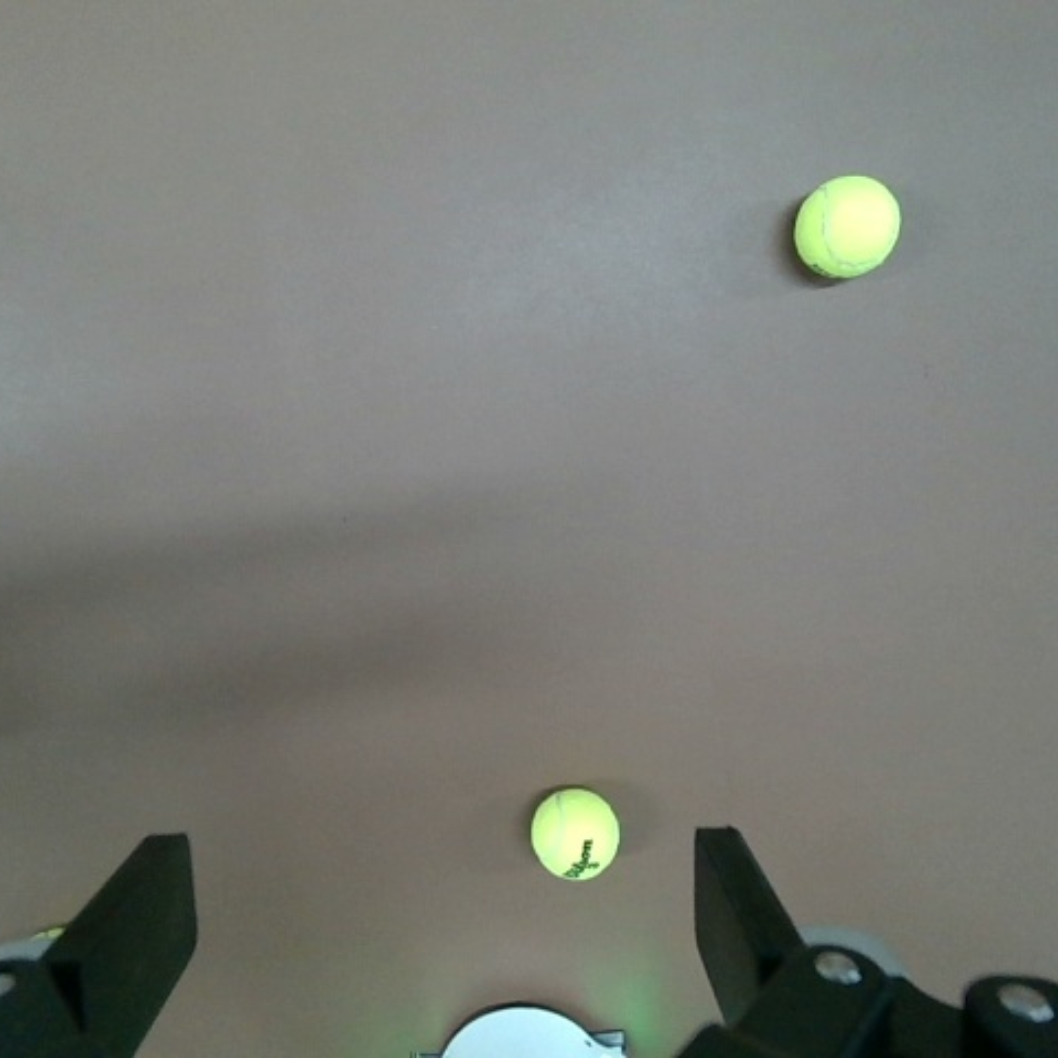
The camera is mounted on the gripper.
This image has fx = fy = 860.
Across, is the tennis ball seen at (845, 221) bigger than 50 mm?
Yep.

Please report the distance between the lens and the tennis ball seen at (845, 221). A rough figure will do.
555 mm.

